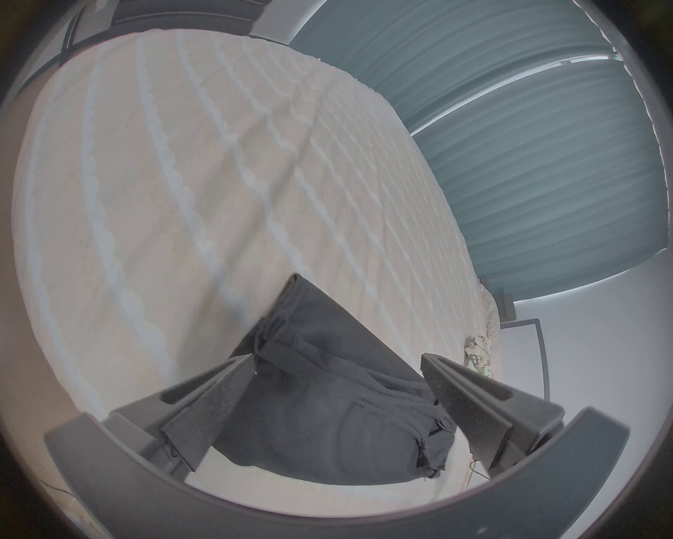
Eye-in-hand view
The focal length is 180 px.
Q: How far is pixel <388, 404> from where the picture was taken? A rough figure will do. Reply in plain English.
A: The estimated depth of pixel <388, 404> from the camera is 233 millimetres.
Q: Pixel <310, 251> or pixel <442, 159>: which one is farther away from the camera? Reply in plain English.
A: When pixel <310, 251> and pixel <442, 159> are compared by camera distance, the farther is pixel <442, 159>.
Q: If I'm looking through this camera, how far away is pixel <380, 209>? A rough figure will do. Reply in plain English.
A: The camera sees pixel <380, 209> at a depth of 356 millimetres.
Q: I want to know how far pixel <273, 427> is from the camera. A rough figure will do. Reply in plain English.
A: The distance between the lens and pixel <273, 427> is 126 millimetres.
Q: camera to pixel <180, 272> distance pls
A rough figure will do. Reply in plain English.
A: Pixel <180, 272> sits 117 millimetres from the camera.
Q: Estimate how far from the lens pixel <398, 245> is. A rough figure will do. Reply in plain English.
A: From where the picture was taken, pixel <398, 245> is about 369 millimetres away.
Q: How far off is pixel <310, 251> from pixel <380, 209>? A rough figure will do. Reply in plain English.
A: The distance separating pixel <380, 209> and pixel <310, 251> is roughly 214 millimetres.
